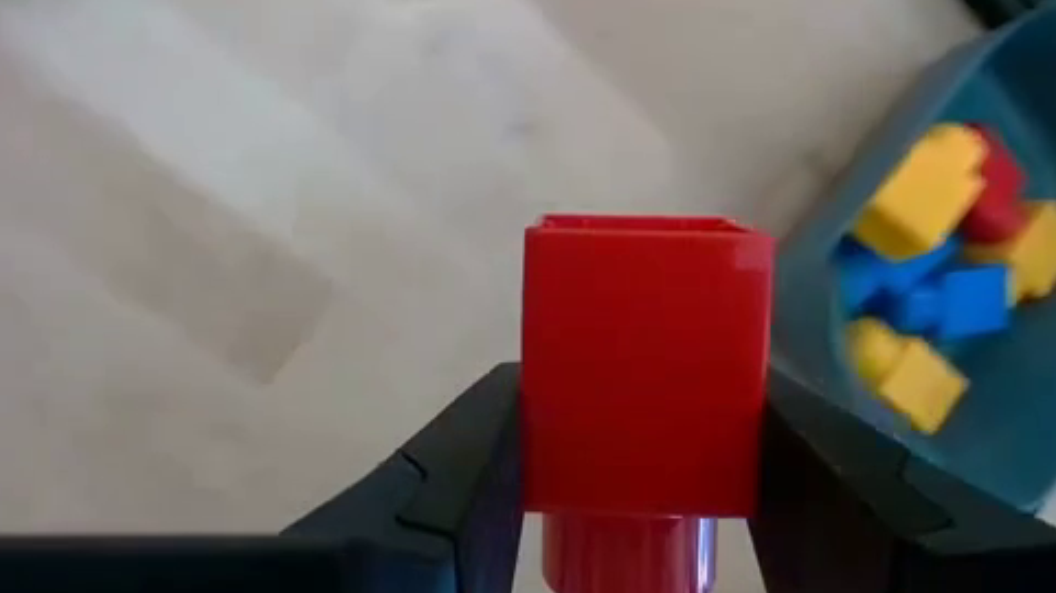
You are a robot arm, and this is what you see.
In this shot, the vertical image direction of the red block at (644, 317) with respect to the yellow block at (923, 198) is down.
Moving the blue block at (971, 286) over to the red block at (644, 317) requires a horizontal shift in the frame to the left.
In distance from the camera, the yellow block at (923, 198) compared with the red block at (644, 317) is farther.
